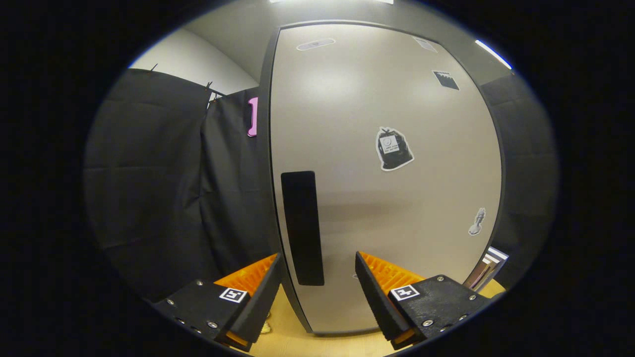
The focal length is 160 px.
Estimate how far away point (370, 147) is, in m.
0.159
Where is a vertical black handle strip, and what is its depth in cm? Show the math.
Position in the image: (302, 228)
Edge pixels: (287, 230), (319, 227)
Span in the image = √((319 − 287)² + (230 − 227)²) = 32 px
Actual span ≈ 3.5 cm
Distance = focal length × actual span ÷ span in the image = 160 × 3.5 ÷ 32 = 17.5 cm
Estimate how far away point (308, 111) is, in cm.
16.0
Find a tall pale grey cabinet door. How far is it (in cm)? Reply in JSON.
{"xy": [410, 205], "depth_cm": 16.2}
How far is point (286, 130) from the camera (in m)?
0.162
